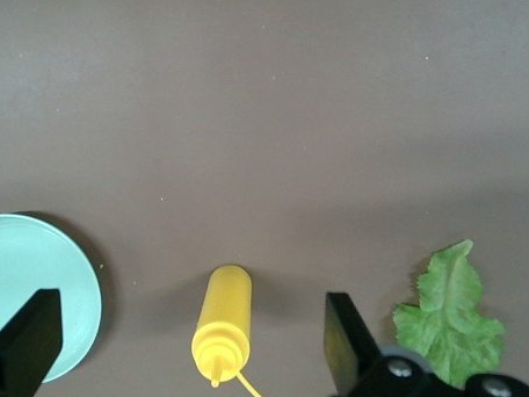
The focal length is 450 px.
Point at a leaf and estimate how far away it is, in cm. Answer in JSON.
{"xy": [459, 340], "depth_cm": 47.8}
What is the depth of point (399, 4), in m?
0.461
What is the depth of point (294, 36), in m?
0.470
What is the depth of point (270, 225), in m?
0.492
